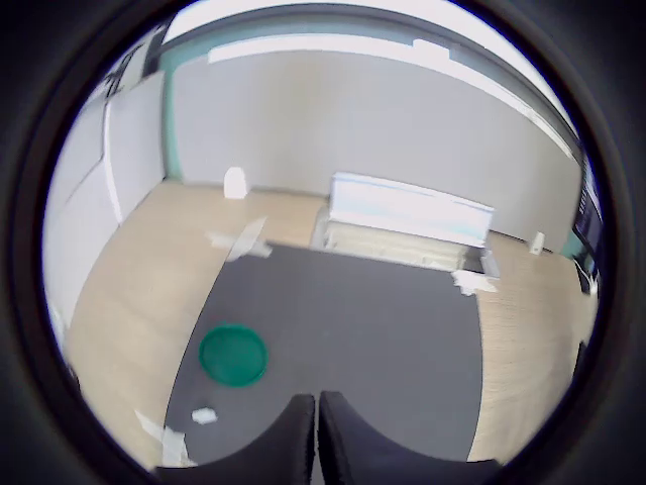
Say the depth of the spot at <371, 57>. In mm, please.
320 millimeters

Is distance camera to the spot at <164, 310> smaller than 100 millimeters?
no

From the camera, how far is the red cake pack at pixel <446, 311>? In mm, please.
This image doesn't seem to have a red cake pack in it.

Find any lid. Give the pixel, then the depth in mm.
<233, 355>, 300 millimeters

